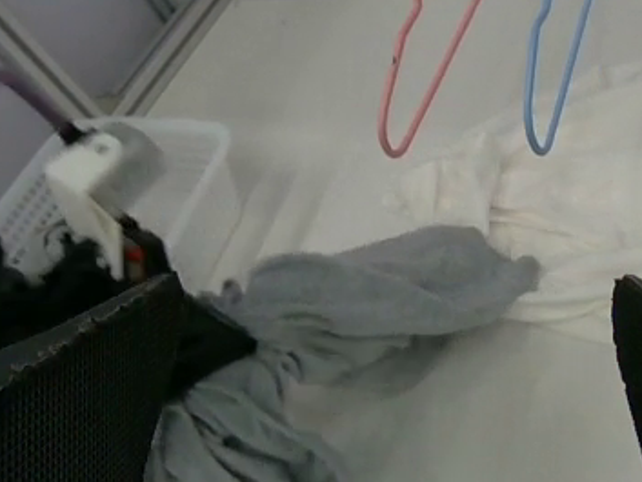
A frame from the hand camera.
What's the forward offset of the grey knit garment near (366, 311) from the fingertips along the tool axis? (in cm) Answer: 17.1 centimetres
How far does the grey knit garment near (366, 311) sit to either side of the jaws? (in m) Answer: Left by 0.025 metres
